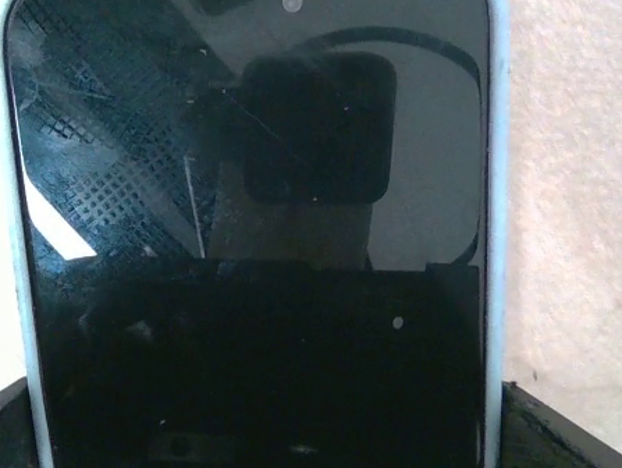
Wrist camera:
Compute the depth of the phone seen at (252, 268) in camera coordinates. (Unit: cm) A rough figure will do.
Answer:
8
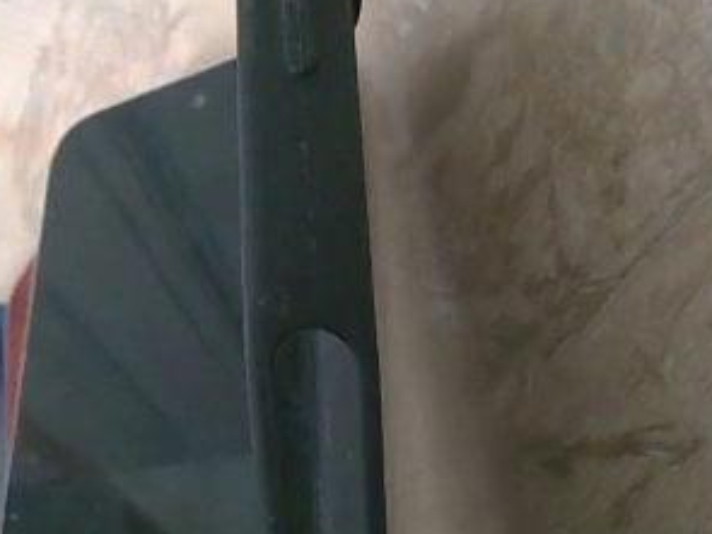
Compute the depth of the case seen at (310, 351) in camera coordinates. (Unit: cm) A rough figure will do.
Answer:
7
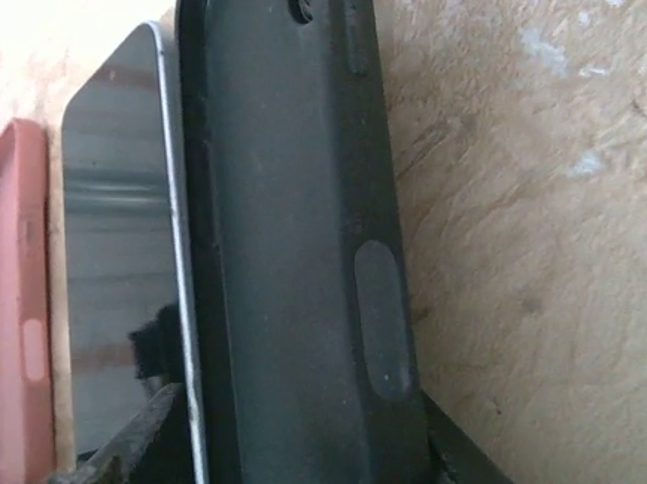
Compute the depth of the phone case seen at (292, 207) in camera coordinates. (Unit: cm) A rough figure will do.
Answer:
10
